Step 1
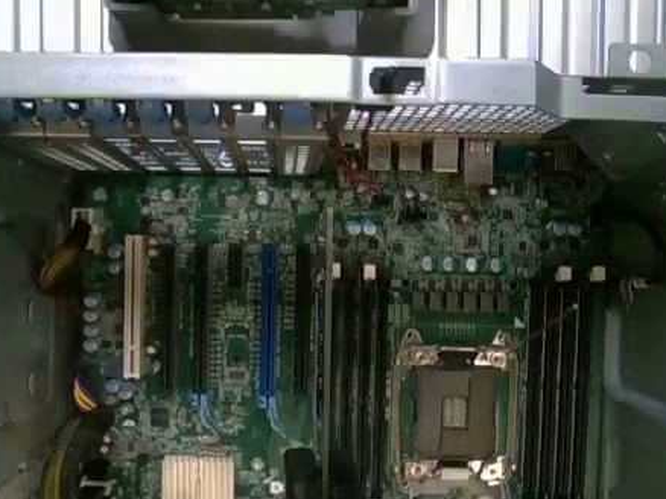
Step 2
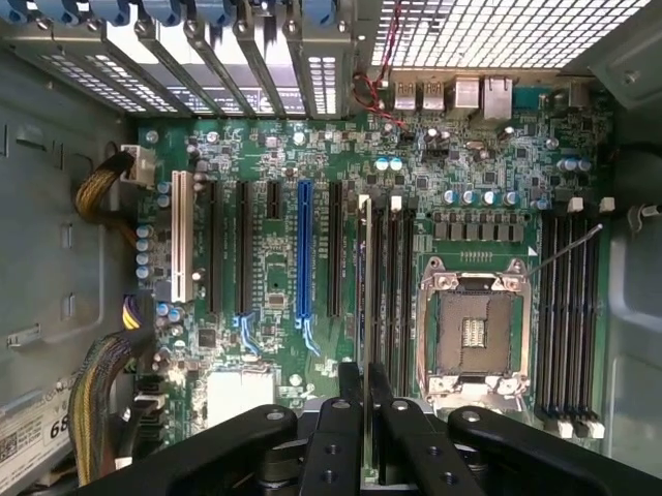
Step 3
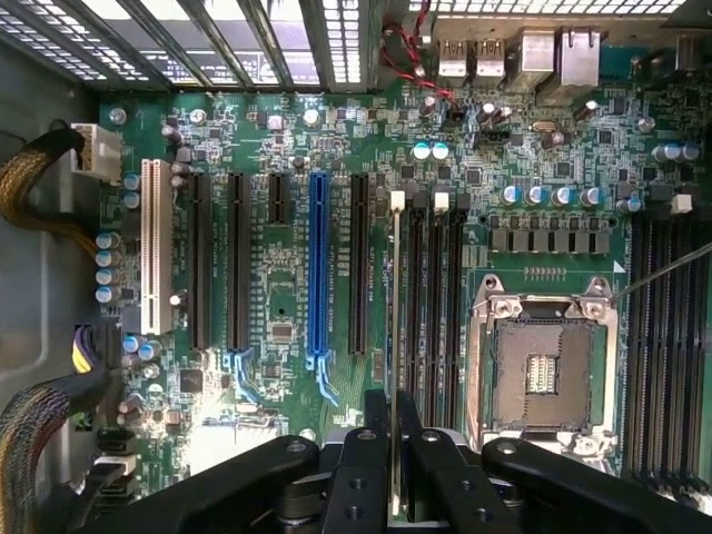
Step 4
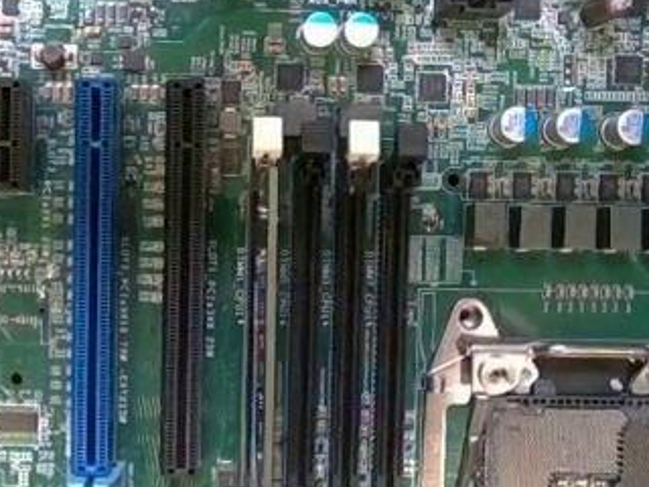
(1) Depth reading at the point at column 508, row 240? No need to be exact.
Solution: About 19 cm.
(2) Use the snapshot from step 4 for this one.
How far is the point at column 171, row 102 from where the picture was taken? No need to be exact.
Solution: About 18 cm.
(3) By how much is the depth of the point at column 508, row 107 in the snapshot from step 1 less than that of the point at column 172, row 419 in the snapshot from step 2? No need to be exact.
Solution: 5 cm.
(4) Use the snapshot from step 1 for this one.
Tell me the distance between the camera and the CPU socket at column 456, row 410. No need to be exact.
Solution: About 37 cm.
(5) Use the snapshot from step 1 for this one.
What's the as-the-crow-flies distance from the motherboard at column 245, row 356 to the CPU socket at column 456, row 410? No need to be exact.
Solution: About 13 cm.
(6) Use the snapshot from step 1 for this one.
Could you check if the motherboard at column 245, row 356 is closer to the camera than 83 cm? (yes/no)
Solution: Yes.
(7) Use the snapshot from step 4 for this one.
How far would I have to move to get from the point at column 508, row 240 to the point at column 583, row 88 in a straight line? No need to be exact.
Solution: About 4 cm.
